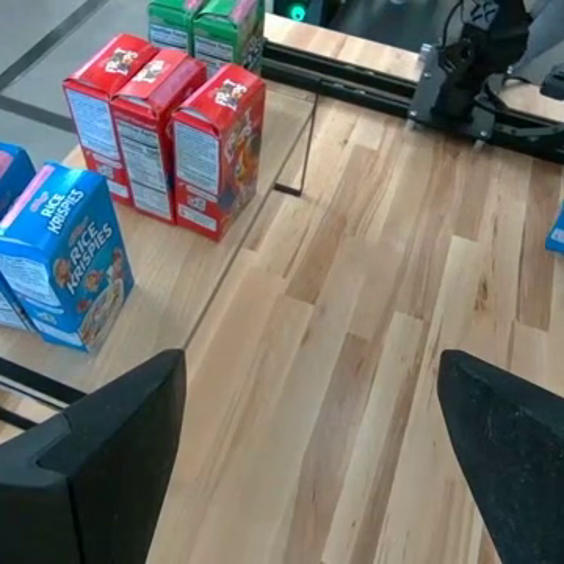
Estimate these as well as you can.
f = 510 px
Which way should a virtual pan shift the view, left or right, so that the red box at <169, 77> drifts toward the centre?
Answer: left
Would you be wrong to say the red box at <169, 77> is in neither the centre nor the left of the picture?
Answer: yes
